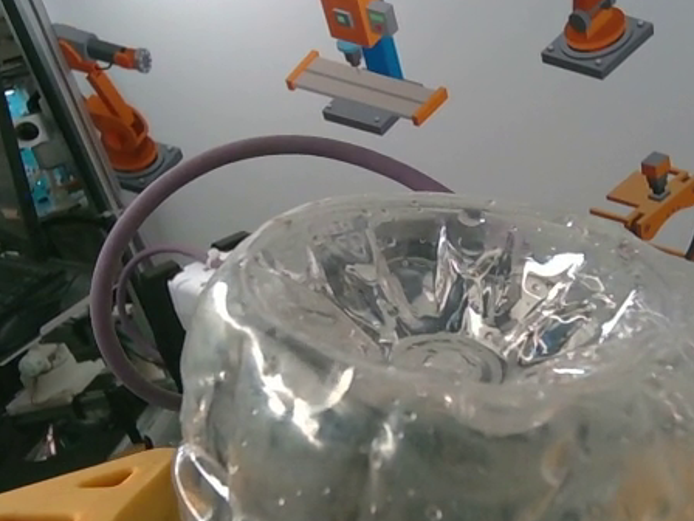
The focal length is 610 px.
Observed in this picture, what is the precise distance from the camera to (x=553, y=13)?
65.5cm

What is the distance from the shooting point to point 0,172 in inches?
24.86

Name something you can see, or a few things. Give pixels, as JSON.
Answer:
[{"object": "bottle", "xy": [453, 334]}]

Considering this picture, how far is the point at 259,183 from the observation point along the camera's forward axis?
780mm

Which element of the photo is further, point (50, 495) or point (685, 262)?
point (685, 262)

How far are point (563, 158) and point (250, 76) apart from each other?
15.20 inches

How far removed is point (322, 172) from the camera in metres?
0.762

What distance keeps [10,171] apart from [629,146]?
66.2 cm

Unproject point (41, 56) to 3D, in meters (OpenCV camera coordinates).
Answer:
(-0.347, -0.232, 0.725)

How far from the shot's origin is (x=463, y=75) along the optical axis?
2.280ft

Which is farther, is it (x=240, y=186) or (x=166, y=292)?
(x=240, y=186)

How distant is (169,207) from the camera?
2.661 ft

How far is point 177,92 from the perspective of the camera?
0.752m

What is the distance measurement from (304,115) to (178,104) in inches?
6.04

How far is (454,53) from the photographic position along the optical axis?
688 millimetres

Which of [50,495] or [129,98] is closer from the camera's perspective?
[50,495]

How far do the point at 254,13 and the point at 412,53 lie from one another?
0.609ft

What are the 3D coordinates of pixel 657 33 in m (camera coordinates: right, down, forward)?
(0.346, -0.254, 0.645)
